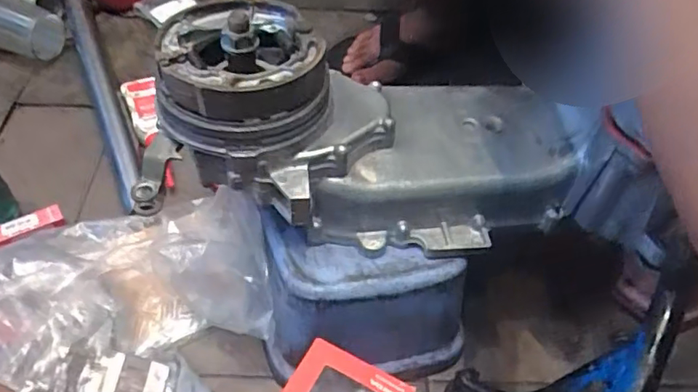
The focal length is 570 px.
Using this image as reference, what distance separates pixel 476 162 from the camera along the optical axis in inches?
19.25

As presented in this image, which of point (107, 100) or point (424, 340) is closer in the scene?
point (424, 340)

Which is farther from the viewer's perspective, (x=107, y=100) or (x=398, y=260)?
(x=107, y=100)

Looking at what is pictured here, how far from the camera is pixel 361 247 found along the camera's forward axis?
0.48 metres

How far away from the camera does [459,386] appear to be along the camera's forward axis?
1.737ft

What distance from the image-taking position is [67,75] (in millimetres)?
857

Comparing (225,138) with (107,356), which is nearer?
(225,138)

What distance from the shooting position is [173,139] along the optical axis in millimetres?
435

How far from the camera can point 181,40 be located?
44.2 centimetres

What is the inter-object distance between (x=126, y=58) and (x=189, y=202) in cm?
46.6

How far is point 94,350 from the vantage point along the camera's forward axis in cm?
51.6

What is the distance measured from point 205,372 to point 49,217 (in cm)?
27.4

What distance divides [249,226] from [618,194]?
1.008 ft

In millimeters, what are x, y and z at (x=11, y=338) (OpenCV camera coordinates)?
(-318, 135, 522)

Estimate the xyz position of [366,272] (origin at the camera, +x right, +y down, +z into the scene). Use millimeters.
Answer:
(14, 63, 467)

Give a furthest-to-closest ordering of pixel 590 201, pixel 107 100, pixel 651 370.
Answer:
pixel 107 100 > pixel 590 201 > pixel 651 370

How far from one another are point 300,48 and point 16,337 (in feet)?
1.25

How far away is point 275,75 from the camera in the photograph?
16.45 inches

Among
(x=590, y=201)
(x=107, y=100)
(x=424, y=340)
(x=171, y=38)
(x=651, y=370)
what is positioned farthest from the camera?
(x=107, y=100)

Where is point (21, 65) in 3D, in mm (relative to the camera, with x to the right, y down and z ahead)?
(-514, -204, 883)

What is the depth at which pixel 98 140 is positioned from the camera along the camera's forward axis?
2.621 ft

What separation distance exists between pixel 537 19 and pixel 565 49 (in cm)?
5.2

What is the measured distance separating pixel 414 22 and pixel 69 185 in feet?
1.77
